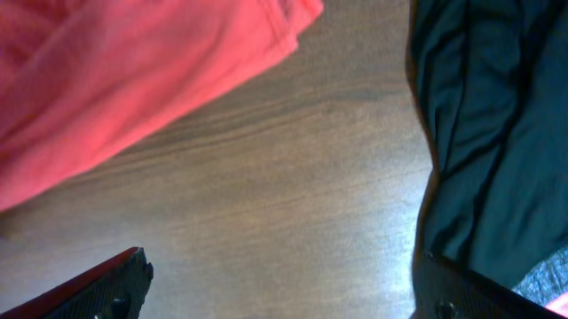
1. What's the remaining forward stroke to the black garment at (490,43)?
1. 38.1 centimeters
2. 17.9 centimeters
2
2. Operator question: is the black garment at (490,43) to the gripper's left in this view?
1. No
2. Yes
1
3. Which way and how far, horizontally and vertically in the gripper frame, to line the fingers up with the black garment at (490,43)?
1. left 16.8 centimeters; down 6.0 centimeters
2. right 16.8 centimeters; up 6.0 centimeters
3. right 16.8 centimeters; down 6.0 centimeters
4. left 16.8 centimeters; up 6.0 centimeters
2
